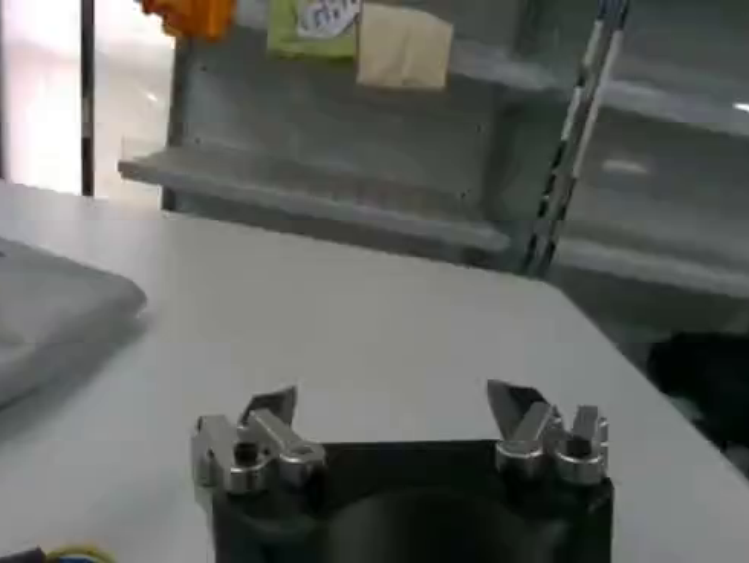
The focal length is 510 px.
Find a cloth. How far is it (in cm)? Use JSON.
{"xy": [405, 37], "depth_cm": 104.5}
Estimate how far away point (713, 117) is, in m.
1.12
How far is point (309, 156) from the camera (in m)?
1.49
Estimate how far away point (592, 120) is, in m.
1.00
